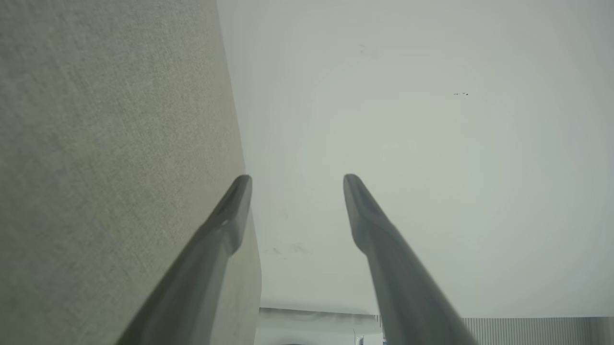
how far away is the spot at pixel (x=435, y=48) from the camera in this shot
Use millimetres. 515mm
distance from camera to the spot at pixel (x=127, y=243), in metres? 0.162m
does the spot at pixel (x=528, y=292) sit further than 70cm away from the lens yes
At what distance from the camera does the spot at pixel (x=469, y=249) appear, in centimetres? 91.0cm
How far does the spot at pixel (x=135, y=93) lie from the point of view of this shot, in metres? 0.164m
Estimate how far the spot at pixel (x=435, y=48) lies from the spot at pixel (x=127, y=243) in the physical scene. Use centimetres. 63.3cm
